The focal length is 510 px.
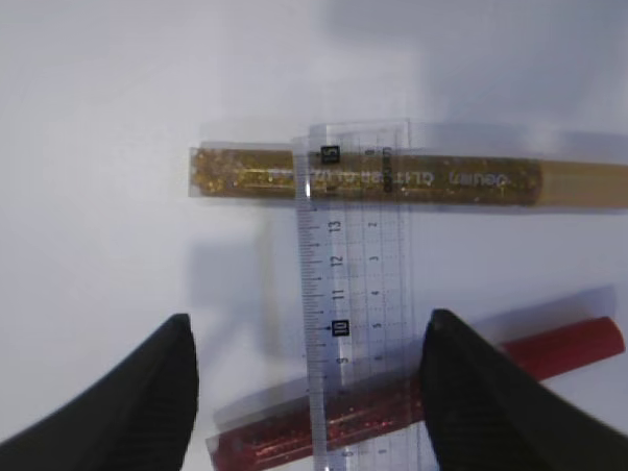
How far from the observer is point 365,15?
0.15 metres

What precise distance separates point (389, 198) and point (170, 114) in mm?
70

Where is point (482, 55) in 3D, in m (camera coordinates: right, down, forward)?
(0.050, -0.053, 0.151)

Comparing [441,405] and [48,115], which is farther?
[48,115]

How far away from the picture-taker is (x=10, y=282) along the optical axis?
163 millimetres

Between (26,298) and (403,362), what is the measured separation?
12.2 centimetres

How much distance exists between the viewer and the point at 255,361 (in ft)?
0.55

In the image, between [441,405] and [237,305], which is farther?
[237,305]

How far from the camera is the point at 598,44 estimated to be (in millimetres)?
150

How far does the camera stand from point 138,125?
0.505 ft

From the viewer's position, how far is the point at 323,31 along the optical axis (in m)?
0.15

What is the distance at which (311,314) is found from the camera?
0.17 metres

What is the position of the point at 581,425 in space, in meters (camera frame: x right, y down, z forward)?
(0.038, 0.027, 0.074)

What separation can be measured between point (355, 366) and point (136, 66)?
11.5 centimetres

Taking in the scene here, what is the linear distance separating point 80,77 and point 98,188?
0.03 meters

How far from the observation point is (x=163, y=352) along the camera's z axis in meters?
0.10

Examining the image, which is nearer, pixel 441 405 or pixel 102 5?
pixel 441 405

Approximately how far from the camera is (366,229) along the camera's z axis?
0.524 feet

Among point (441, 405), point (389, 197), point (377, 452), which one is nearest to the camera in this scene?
point (441, 405)

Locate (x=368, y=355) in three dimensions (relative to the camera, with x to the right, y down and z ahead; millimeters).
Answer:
(18, 39, 167)

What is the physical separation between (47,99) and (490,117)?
5.23 inches

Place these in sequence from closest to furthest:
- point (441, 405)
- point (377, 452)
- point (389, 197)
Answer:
point (441, 405)
point (389, 197)
point (377, 452)
